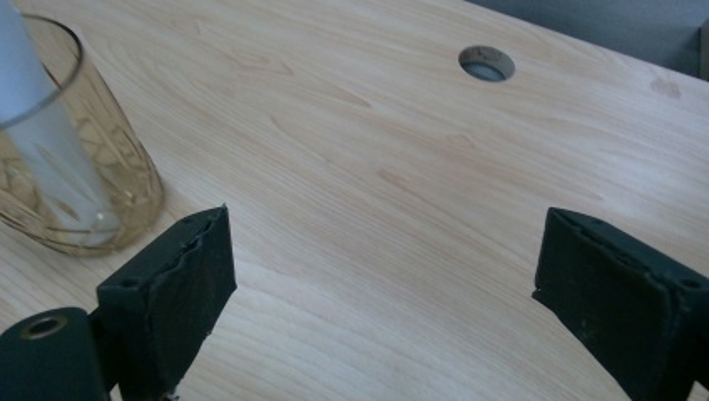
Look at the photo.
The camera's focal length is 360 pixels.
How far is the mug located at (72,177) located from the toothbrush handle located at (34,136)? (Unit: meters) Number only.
0.027
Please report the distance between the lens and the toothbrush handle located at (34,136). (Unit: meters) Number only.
0.133
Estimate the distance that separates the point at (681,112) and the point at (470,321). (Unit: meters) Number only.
0.269
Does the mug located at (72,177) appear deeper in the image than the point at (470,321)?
no
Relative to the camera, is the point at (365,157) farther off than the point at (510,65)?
no
